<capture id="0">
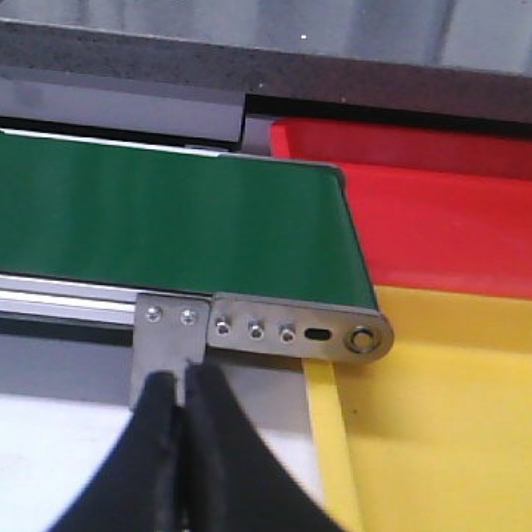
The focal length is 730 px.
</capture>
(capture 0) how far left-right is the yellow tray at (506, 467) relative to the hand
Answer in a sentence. The TCP must translate sideways to align with the yellow tray at (506, 467), by 14.7 cm to the right.
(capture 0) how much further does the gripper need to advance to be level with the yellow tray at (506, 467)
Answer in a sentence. The approach depth from the fingertips to the yellow tray at (506, 467) is about 18.1 cm.
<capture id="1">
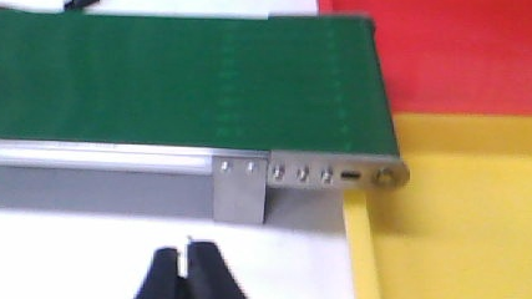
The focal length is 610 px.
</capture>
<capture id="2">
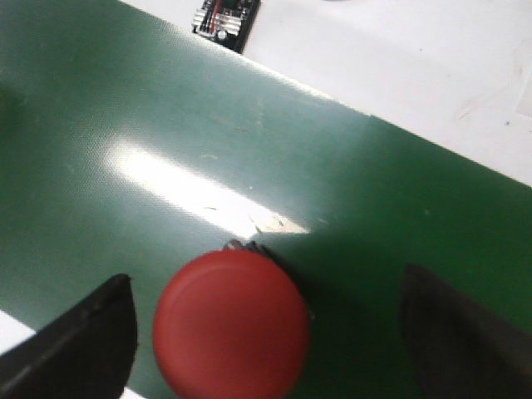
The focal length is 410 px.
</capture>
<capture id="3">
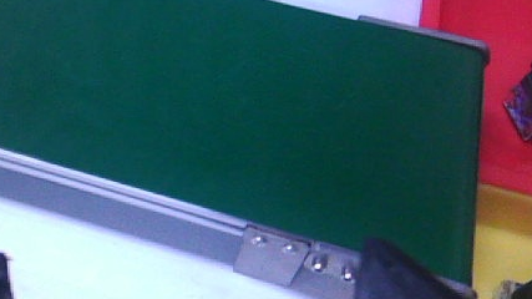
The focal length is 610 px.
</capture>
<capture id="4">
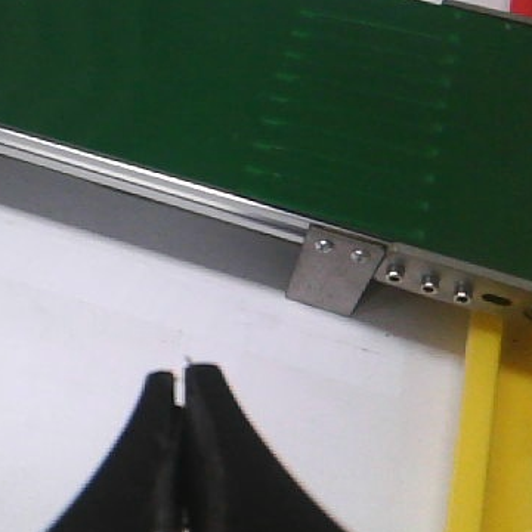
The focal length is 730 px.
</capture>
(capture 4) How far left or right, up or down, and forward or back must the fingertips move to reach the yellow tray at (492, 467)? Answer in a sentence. Relative to the jaws and in their own frame, the yellow tray at (492, 467) is 13.6 cm to the right, 14.4 cm down and 17.1 cm forward.
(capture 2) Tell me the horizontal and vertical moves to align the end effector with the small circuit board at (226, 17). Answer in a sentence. You point straight at the small circuit board at (226, 17) after moving 2.7 cm to the left and 8.2 cm up.
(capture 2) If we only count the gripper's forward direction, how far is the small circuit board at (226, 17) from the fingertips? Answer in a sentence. The along-axis distance from the fingertips to the small circuit board at (226, 17) works out to 17.9 cm.
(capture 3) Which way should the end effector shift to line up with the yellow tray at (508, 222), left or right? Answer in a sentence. For alignment with the yellow tray at (508, 222), the direction of travel is right.
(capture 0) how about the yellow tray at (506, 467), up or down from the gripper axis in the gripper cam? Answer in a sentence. The gripper, to aim squarely at the yellow tray at (506, 467), must move in the image down.
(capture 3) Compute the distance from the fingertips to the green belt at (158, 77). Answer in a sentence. The distance from the fingertips to the green belt at (158, 77) is 24.0 cm.
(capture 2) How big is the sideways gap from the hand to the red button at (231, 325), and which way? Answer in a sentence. Laterally, the red button at (231, 325) lies away from the gripper tips by 1.0 cm to the left.
